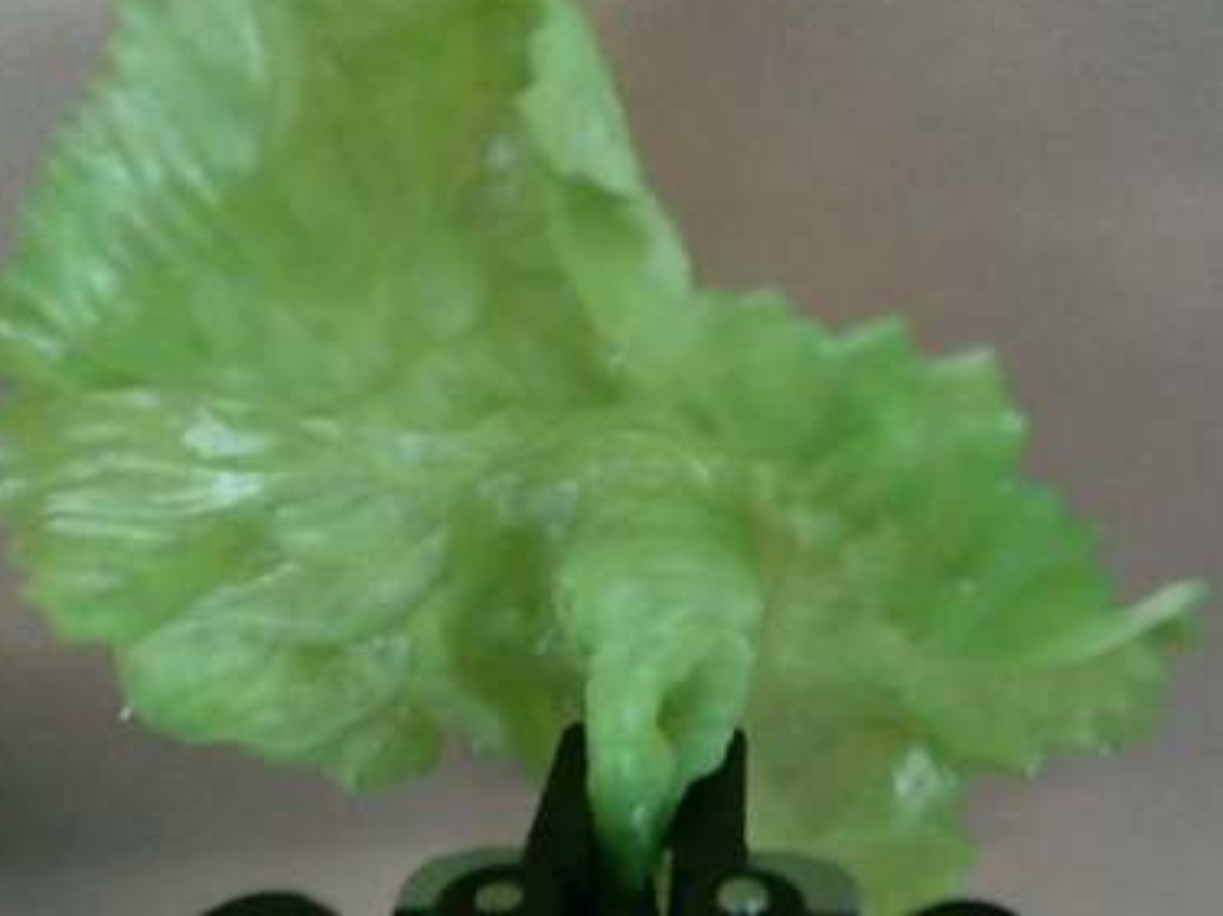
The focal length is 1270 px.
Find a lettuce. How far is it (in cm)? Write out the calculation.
Pixel: (474, 471)
Edges: (69, 115), (957, 868)
Span in the image = sqrt((957 - 69)^2 + (868 - 115)^2) = 1164 px
Actual span ≈ 13.4 cm
Distance = focal length * actual span / span in the image = 1270 * 13.4 / 1164 = 14.6 cm
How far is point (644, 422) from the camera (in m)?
0.135
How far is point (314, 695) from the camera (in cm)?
14.5
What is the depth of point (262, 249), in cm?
12.3
